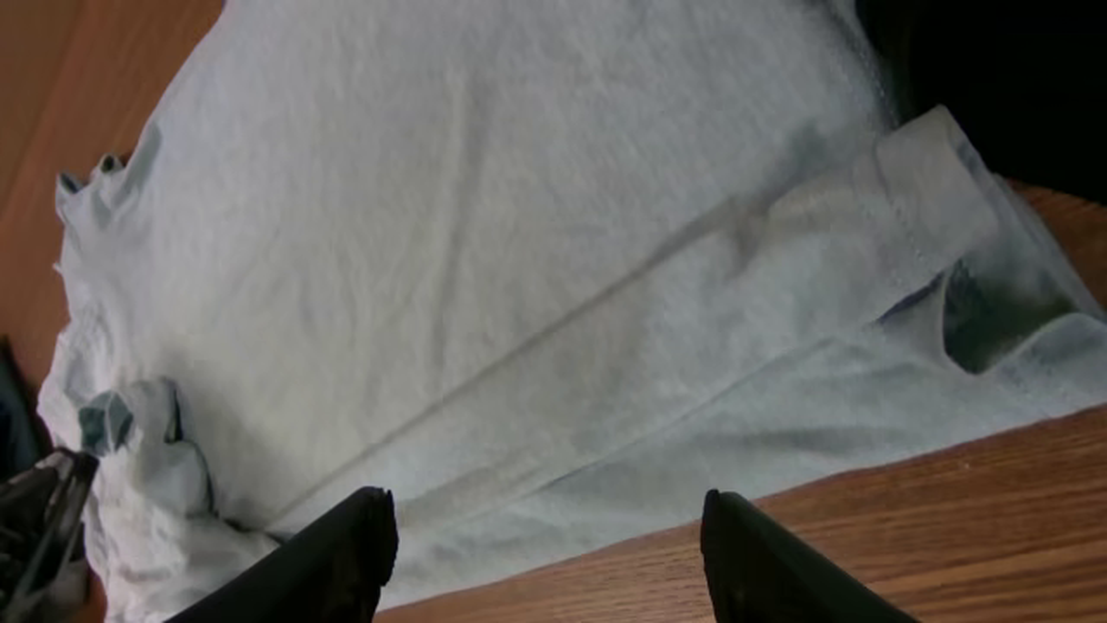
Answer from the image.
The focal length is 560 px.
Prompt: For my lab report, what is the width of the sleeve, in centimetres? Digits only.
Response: 5.1

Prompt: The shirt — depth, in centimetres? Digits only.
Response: 23.1

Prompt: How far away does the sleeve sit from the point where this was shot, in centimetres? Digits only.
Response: 12.3

